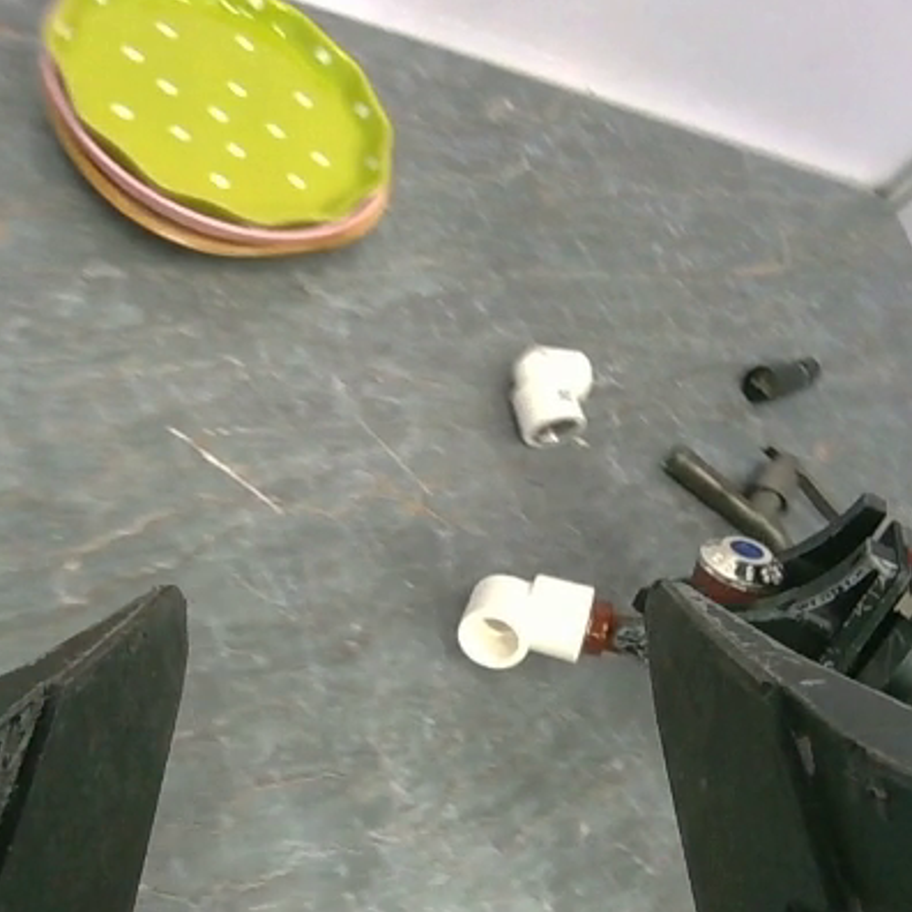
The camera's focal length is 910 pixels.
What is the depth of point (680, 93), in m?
0.808
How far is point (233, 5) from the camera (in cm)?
54.3
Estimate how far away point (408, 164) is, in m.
0.612
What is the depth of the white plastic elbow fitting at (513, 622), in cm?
44.4
